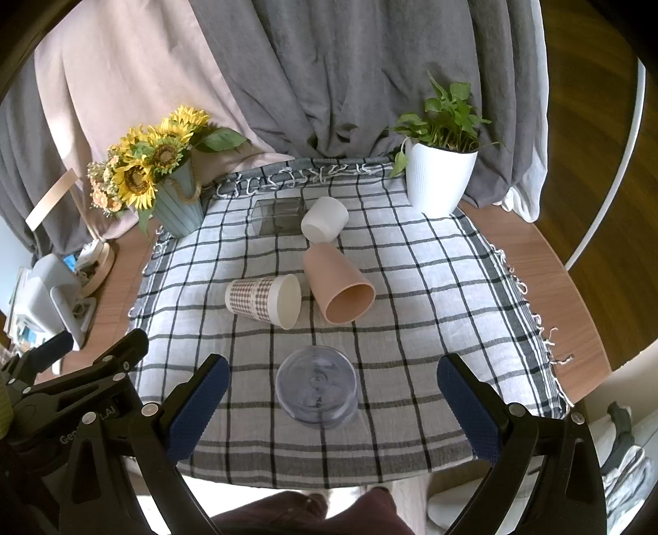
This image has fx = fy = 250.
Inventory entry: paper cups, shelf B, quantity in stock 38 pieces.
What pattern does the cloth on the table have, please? A dark check on white.
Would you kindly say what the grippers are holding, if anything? Nothing; they are empty.
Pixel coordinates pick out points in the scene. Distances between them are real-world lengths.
how far the spot at x=230, y=99 from the spot at x=470, y=114
A rough figure will do. 53 cm.
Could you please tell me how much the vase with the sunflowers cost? Sorry, the photo can't tell me.
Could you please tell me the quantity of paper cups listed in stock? 38 pieces.
Which of the checked paper cup at x=263, y=301 and the spot at x=230, y=99 is the camera farther from? The spot at x=230, y=99.
Estimate depth: the white plant pot at x=440, y=180. A rough figure will do. 40 cm.
Estimate how far from the lens the white cup at x=325, y=219 is. A rough figure will do. 41 cm.
